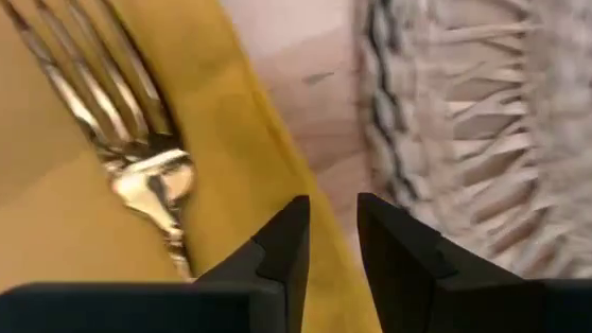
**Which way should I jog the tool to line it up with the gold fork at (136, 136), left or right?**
Left

